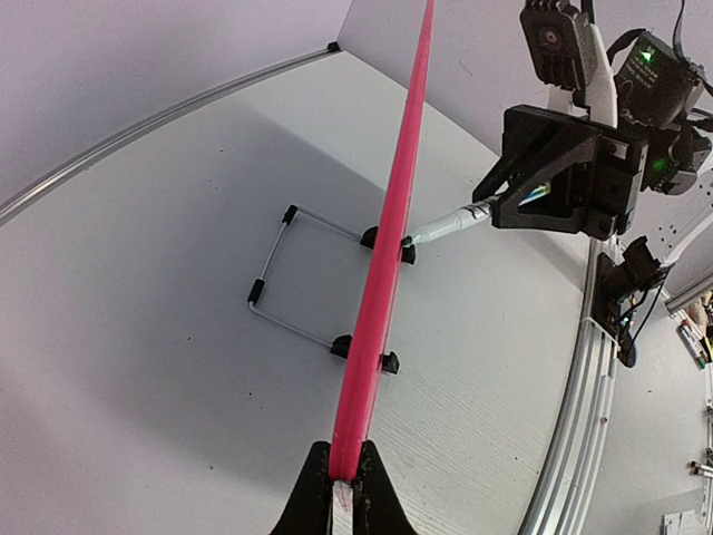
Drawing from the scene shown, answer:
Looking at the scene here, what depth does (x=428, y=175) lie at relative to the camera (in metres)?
0.63

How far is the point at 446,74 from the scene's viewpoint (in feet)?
2.44

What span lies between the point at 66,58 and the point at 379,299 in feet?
1.58

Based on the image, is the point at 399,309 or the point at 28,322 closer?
the point at 28,322

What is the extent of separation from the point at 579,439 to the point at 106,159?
76.3cm

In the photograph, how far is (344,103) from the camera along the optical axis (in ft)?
2.20

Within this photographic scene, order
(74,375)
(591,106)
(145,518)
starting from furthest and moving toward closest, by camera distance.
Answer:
(74,375) → (145,518) → (591,106)

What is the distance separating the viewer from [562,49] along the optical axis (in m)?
0.16

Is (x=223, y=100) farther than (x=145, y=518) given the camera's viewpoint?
Yes

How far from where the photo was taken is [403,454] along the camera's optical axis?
14.14 inches

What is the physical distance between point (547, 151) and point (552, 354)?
42.2 cm

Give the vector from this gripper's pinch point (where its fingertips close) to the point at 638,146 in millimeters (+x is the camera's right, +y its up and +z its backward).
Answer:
(173, 120, -79)

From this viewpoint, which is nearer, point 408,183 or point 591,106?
point 408,183

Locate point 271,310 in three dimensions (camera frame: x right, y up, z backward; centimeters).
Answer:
(-8.2, -5.4, -40.3)

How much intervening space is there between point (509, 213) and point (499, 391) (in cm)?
33.6

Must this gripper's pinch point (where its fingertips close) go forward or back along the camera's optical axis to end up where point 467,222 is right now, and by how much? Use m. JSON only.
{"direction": "forward", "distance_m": 0.084}

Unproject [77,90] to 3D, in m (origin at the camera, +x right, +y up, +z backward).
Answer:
(-0.341, 0.215, -0.363)

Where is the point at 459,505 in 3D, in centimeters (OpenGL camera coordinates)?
(12.3, -26.6, -34.2)

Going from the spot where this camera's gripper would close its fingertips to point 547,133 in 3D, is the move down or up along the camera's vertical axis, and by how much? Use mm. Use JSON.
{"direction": "up", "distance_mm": 131}

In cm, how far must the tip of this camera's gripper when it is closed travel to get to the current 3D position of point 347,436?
3.2

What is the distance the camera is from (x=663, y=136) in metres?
0.22

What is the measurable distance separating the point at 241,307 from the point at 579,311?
55.8cm

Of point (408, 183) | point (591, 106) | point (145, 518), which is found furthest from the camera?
point (145, 518)

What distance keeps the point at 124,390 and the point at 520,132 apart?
1.284 ft

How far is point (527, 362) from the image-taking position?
1.570 ft

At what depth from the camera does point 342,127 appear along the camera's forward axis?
0.62 metres

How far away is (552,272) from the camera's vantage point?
60.5 cm
